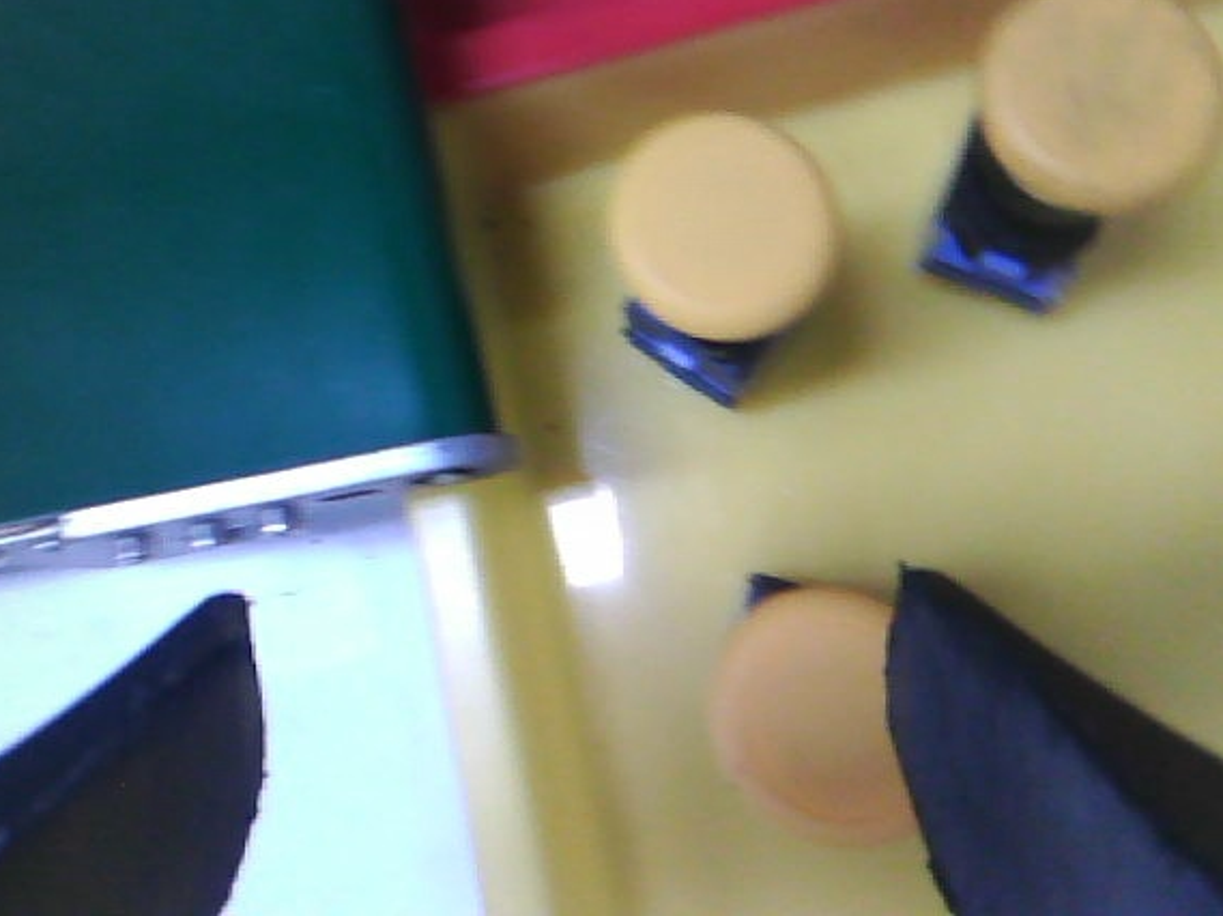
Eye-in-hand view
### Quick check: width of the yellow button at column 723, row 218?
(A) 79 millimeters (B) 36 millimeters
B

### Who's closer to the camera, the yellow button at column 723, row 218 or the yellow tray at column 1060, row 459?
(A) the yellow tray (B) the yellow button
B

